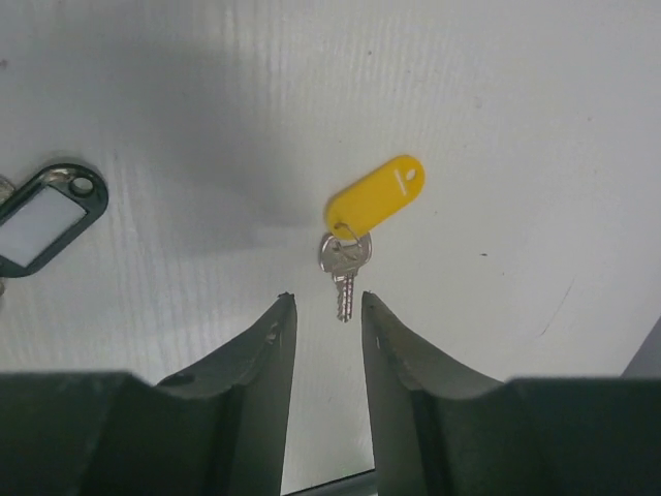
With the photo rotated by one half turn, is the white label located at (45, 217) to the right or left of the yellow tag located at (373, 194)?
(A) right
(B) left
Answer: A
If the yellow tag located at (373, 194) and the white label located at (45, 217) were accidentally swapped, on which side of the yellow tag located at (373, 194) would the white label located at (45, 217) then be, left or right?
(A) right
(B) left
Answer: A
